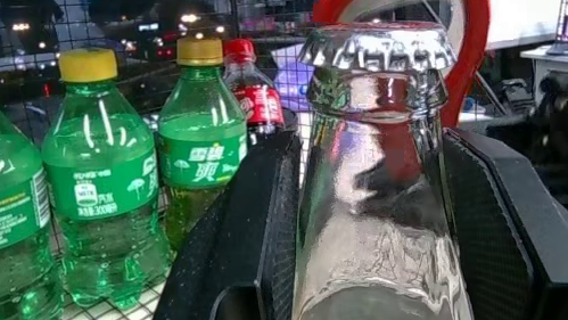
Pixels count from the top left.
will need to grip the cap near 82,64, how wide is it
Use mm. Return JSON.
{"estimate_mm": 20}
